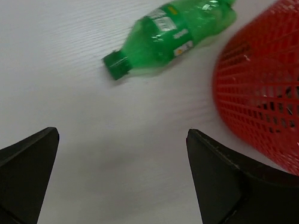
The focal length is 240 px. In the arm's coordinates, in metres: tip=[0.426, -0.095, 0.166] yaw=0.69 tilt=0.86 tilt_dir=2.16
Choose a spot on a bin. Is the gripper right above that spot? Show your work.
Bin: pixel (277, 93)
Going straight down, the gripper lands at: (113, 117)
Error right in the image ≈ 0.112 m
Error up in the image ≈ 0.026 m
Image right, in the arm's axes = (cos(yaw), sin(yaw)) = (cos(0.69), sin(0.69)) = (0.771, 0.637)
Image up, in the arm's axes = (-sin(yaw), cos(yaw)) = (-0.637, 0.771)
Move = error right × image right + error up × image up = 0.112 × (0.771, 0.637) + 0.026 × (-0.637, 0.771) = (0.070, 0.091) m
Goal = tip + move = (0.426, -0.095) + (0.070, 0.091) = (0.496, -0.004) m
Distance to move = √(0.070² + 0.091²) = 0.115 m
Lined up (within 0.02 m)? 0.115 ≥ 0.02, so no
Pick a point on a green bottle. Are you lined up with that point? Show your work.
Green bottle: pixel (176, 27)
Going straight down, the gripper lands at: (113, 117)
Error right in the image ≈ 0.062 m
Error up in the image ≈ 0.095 m
Image right, in the arm's axes = (cos(yaw), sin(yaw)) = (cos(0.69), sin(0.69)) = (0.771, 0.637)
Image up, in the arm's axes = (-sin(yaw), cos(yaw)) = (-0.637, 0.771)
Move = error right × image right + error up × image up = 0.062 × (0.771, 0.637) + 0.095 × (-0.637, 0.771) = (-0.013, 0.113) m
Goal = tip + move = (0.426, -0.095) + (-0.013, 0.113) = (0.413, 0.018) m
Distance to move = √((-0.013)² + 0.113²) = 0.114 m
Lined up (within 0.02 m)? 0.114 ≥ 0.02, so no
